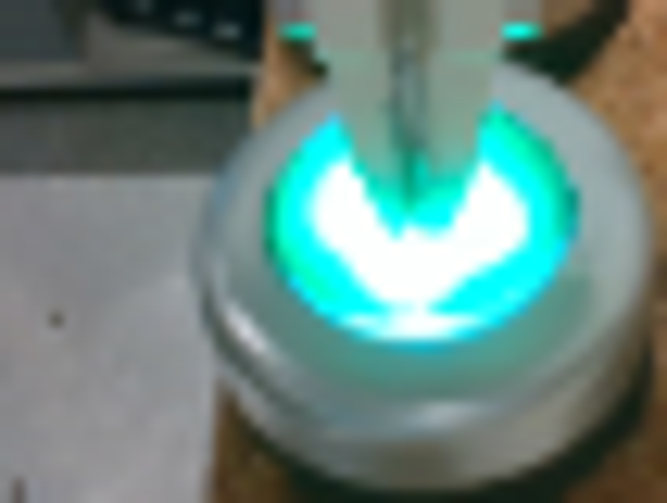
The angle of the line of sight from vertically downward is 34 deg.
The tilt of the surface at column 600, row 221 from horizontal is 16 deg.
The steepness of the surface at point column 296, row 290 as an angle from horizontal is 24 deg.
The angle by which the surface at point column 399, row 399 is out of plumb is 55 deg.
